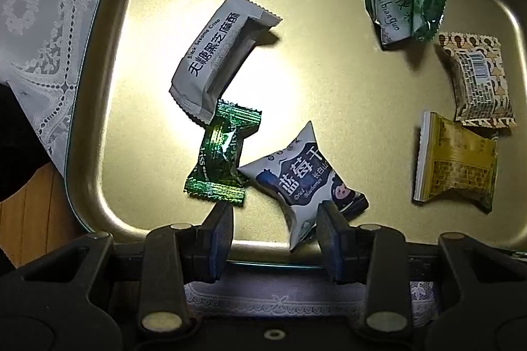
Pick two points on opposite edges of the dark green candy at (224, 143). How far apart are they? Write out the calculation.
Actual span ≈ 5.8 cm
Opposite edges: (212, 201), (234, 103)
Apparent span = sqrt((234 - 212)^2 + (201 - 103)^2) = 100 px
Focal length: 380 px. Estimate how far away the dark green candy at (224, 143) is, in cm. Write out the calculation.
Distance = focal length * actual span / apparent span = 380 * 5.8 / 100 = 22.0 cm
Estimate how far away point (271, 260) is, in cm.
20.6
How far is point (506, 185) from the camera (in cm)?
22.6
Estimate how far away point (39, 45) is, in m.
0.27
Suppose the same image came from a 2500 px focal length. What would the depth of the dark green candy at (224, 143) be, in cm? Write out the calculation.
Distance = focal length * actual span / apparent span = 2500 * 5.8 / 100 = 145.0 cm
